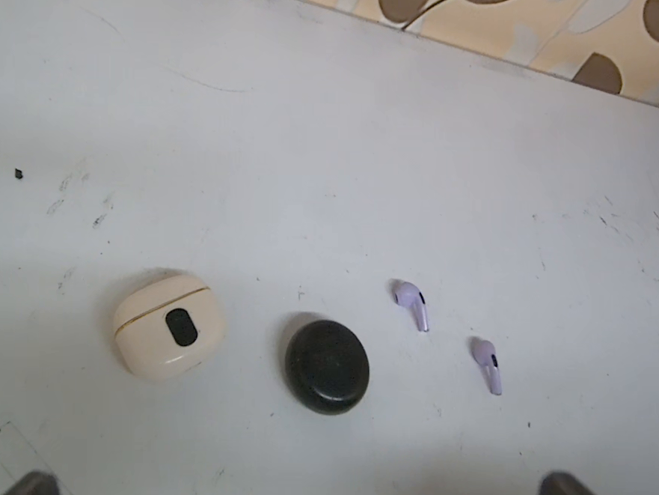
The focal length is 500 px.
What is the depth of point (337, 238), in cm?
35.3
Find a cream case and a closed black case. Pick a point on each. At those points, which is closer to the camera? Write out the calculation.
Cream case: pixel (166, 324), depth ~ 24.7 cm
Closed black case: pixel (327, 365), depth ~ 27.5 cm
Comparison: 24.7 < 27.5
Answer: cream case
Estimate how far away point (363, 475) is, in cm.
26.9
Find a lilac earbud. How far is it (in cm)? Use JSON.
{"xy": [411, 304], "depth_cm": 34.0}
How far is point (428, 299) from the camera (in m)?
0.353
